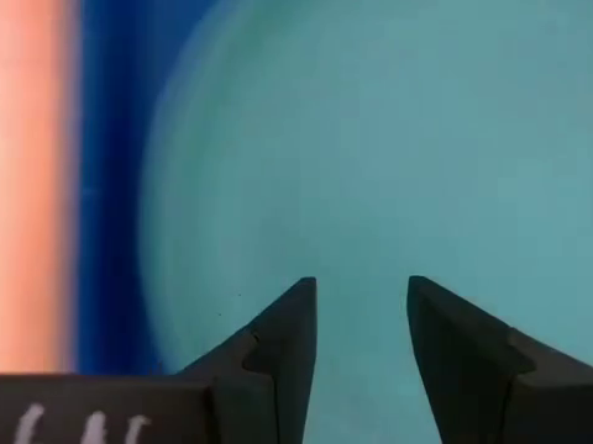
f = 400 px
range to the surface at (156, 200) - 7 inches
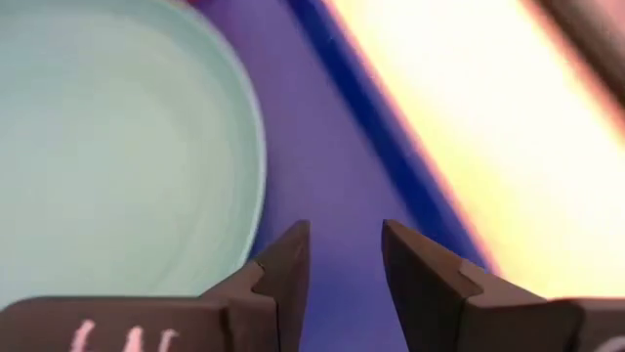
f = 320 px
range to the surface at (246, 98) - 8 inches
